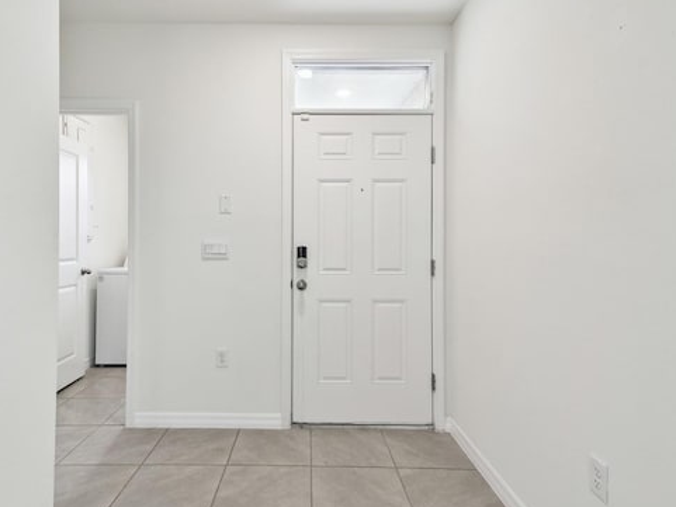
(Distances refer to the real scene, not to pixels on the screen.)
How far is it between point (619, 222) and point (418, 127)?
1.55 m

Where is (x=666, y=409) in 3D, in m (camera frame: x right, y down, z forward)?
(0.81, 0.38, 1.09)

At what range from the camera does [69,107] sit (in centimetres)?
236

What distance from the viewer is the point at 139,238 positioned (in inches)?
96.2

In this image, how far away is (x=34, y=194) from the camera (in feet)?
3.98

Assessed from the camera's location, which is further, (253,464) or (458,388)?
(458,388)

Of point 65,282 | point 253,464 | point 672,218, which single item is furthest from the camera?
point 65,282

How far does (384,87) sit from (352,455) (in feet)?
7.38

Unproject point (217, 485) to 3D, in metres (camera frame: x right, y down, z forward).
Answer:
(-0.58, 1.10, 1.90)

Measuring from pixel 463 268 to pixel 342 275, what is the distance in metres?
0.72

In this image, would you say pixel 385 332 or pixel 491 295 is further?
pixel 385 332

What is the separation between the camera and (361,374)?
2.61 m

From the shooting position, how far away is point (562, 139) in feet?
4.83

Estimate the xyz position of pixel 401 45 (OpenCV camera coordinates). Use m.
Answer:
(0.39, -1.32, 2.56)

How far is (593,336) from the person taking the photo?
1333mm

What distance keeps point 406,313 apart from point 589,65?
1653mm

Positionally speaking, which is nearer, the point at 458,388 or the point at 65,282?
the point at 458,388

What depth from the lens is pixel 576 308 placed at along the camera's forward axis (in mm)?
1411

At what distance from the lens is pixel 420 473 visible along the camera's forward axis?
6.89ft

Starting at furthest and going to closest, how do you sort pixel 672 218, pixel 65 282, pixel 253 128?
pixel 65 282 → pixel 253 128 → pixel 672 218

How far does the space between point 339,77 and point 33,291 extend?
7.06 ft

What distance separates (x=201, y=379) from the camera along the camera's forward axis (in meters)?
2.51

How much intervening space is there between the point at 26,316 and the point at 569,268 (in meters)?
1.78
